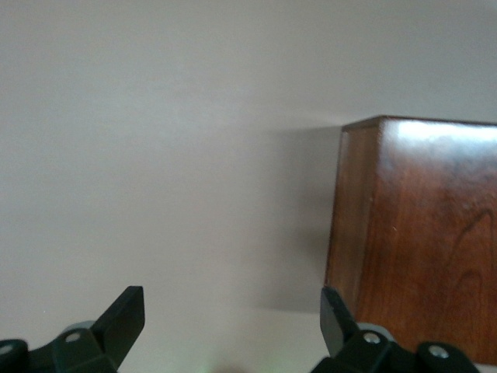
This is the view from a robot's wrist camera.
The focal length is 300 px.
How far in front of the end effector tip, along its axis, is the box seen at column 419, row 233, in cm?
24.8 centimeters
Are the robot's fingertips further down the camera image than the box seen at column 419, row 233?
Yes
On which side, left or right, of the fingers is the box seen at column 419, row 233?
Right
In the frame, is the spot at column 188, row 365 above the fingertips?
No
